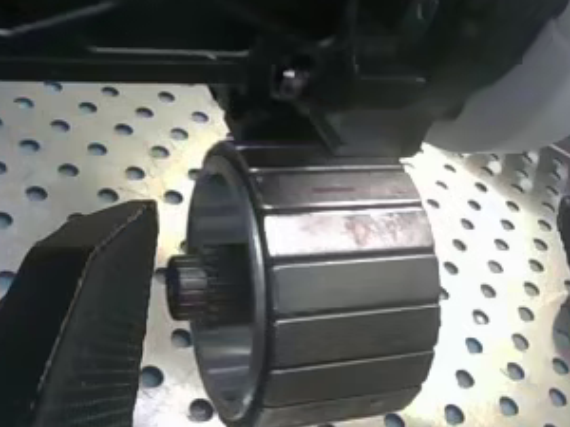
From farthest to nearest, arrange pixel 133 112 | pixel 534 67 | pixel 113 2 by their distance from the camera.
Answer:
1. pixel 133 112
2. pixel 534 67
3. pixel 113 2

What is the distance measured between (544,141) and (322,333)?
39mm

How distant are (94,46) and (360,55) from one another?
29 mm

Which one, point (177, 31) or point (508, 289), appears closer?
point (177, 31)

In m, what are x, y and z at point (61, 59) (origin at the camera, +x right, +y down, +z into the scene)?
(-0.021, -0.015, 0.071)

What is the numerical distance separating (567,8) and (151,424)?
0.136 m

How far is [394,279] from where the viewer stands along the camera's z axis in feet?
0.300

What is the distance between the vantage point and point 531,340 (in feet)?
0.828

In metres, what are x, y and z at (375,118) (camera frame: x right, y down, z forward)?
(0.011, -0.012, 0.092)

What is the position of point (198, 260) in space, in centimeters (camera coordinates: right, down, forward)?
(-1.2, 0.7, 10.6)

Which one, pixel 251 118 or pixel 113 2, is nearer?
pixel 113 2

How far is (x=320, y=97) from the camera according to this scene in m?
0.086

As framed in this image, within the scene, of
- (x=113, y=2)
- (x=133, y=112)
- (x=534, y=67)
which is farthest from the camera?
(x=133, y=112)

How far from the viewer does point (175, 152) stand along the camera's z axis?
25.7 centimetres

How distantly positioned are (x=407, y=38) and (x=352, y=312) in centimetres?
3.2

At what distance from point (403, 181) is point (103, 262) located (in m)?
0.039

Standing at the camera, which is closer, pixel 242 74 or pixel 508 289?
pixel 242 74

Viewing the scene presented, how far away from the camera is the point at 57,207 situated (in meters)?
0.220

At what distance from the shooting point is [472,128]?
0.105 metres

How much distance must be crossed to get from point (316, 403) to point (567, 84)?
49mm

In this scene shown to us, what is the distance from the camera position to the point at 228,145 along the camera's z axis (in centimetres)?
9.4

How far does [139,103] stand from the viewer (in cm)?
27.0

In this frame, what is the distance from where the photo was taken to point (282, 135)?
96 millimetres
